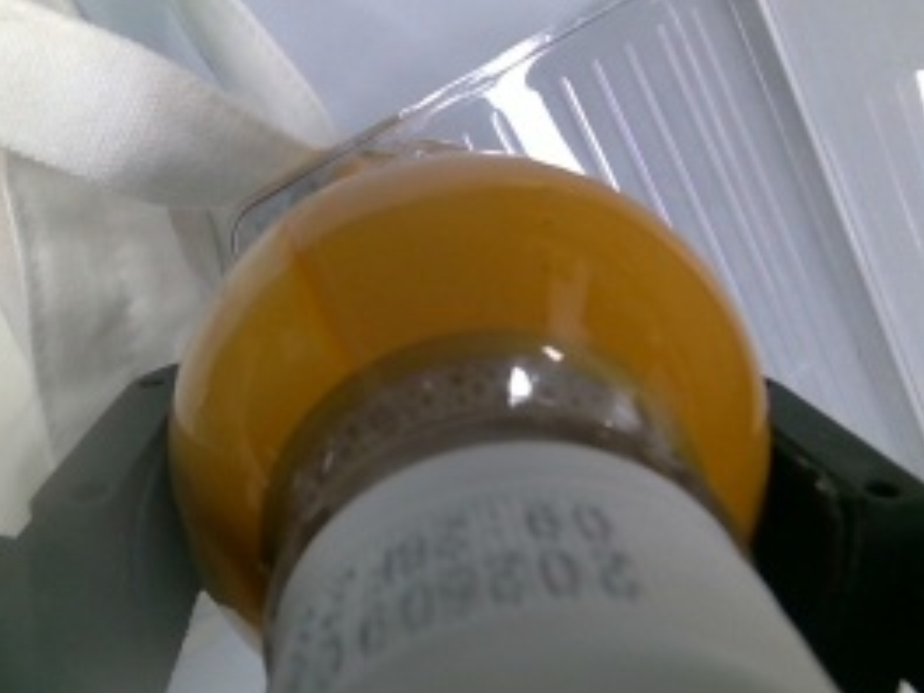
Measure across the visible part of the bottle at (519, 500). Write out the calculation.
True size ≈ 6.2 cm
Edge pixels: (211, 586), (764, 433)
Size in pixels = √((764 − 211)² + (586 − 433)²) = 574 px
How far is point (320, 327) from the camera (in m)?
0.073
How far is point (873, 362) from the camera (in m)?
0.244
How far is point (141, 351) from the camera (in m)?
0.176
